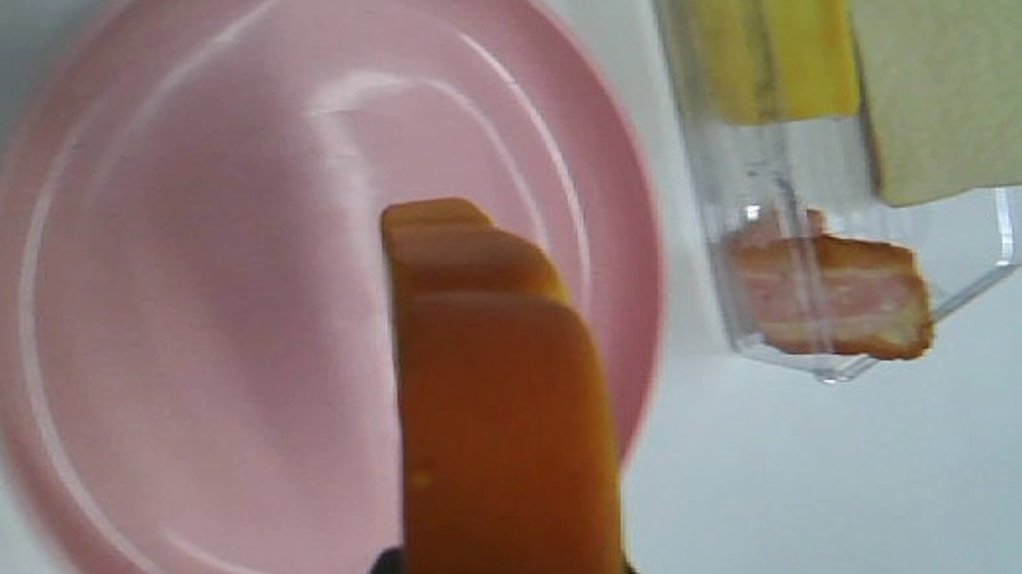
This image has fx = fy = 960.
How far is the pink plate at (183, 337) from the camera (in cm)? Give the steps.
Real span ≈ 20.0 cm
Opposite edges: (14, 467), (595, 72)
Span in the image = √((595 − 14)² + (467 − 72)²) = 703 px
Depth = focal length × real span / span in the image = 960 × 20.0 / 703 = 27.3 cm
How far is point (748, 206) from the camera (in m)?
0.36
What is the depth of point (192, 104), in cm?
26.4
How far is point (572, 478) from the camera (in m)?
0.08
